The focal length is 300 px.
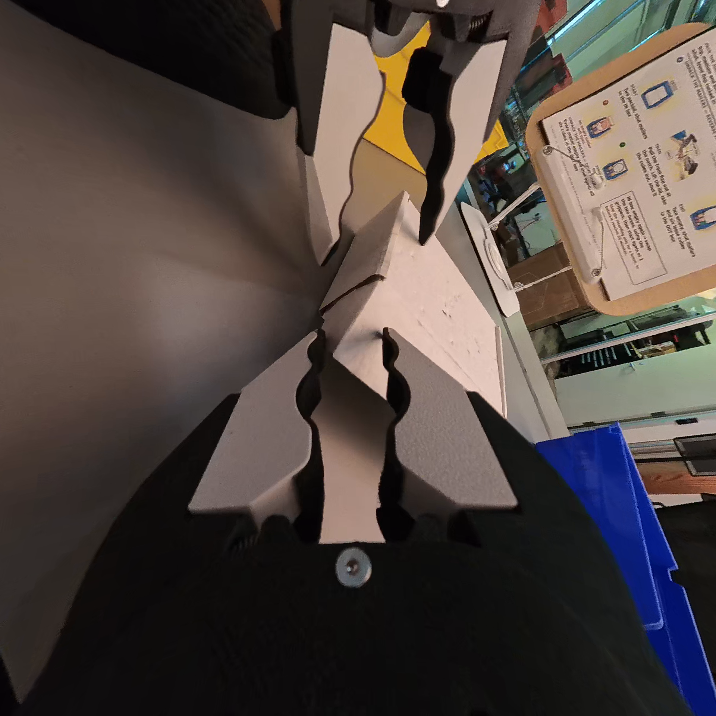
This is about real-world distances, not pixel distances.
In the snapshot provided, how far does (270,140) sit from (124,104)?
0.299 feet

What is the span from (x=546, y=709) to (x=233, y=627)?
42 millimetres

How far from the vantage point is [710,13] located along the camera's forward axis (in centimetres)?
341.0

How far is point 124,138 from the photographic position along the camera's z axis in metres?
0.14

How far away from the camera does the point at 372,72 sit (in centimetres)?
11.5

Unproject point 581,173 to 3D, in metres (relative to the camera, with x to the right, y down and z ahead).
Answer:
(0.325, -0.267, 0.436)

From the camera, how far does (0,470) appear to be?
0.08m

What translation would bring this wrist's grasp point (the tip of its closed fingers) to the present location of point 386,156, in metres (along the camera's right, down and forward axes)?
(0.035, -0.227, 0.205)

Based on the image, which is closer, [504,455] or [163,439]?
[504,455]

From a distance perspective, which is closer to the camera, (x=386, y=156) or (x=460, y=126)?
(x=460, y=126)

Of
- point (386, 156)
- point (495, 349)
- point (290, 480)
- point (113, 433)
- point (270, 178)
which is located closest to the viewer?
point (290, 480)

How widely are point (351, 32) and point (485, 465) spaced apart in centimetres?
14.6

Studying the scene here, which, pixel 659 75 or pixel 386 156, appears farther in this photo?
pixel 659 75

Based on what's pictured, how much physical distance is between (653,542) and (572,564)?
21.72 inches

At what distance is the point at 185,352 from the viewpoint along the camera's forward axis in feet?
0.42

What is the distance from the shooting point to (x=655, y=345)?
4.39m

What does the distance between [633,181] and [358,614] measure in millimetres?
610

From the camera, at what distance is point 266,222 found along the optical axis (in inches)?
7.27

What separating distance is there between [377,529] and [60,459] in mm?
150

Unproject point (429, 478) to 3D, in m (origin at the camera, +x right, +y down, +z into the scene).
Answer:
(0.016, 0.027, 0.068)

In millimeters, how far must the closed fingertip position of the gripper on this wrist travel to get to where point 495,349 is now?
166

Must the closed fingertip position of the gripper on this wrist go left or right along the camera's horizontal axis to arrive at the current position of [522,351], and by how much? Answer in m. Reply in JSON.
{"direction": "right", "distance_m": 0.311}

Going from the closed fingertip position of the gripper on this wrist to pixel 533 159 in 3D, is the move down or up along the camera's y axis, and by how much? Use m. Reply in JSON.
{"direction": "up", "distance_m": 0.289}

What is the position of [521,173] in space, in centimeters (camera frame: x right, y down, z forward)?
(246.5, -278.6, 452.9)

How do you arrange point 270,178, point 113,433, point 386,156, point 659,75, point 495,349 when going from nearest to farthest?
point 113,433, point 270,178, point 495,349, point 386,156, point 659,75

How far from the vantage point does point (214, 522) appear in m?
0.06

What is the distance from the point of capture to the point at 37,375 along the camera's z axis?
9.4cm
